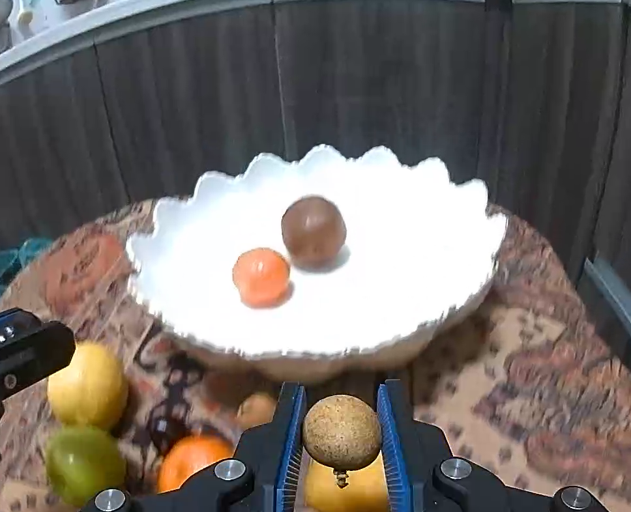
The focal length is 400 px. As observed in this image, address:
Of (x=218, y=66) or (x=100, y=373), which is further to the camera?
(x=218, y=66)

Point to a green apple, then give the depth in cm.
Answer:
(83, 465), 15.7 cm

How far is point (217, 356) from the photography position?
0.684 feet

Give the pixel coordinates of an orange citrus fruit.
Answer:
(191,461)

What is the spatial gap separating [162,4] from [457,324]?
764 mm

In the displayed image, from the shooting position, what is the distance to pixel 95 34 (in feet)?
2.209

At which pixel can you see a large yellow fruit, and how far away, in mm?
(347, 497), 154 mm

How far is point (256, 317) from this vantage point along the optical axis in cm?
29.6

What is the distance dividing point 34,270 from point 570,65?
72.8cm

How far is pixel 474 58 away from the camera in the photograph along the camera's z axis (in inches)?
26.21

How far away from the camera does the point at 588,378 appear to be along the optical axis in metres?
0.212

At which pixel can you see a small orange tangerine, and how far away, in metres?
[261, 276], 0.291 metres

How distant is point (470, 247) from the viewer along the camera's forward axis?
0.282 m

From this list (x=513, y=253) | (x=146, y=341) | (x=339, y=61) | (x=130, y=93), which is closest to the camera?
(x=146, y=341)

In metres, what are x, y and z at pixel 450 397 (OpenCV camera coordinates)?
(0.081, 0.084, 0.221)

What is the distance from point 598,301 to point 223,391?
1.464 feet

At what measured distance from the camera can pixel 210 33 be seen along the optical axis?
0.680 m

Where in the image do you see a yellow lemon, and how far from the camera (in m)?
(87, 384), 0.198 m

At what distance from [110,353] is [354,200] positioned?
267 mm

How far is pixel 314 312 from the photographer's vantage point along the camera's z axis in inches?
11.63

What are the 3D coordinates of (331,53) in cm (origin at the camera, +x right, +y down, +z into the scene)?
(2.5, -38.4, 69.2)

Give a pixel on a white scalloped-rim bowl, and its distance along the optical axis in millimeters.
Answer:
(178, 230), 343 millimeters

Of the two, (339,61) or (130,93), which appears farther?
(130,93)
